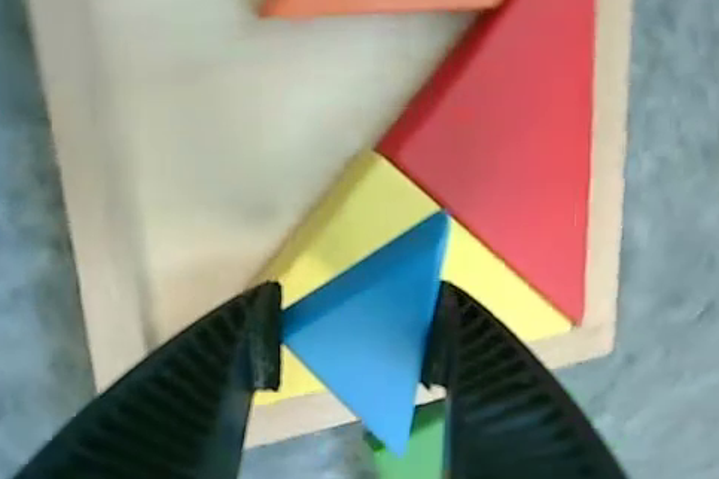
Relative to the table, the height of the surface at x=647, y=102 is 0.0 cm.
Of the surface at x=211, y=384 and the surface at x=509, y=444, the surface at x=211, y=384 is lower.
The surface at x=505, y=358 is 5.4 cm above the table.
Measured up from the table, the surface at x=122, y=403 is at 4.6 cm.
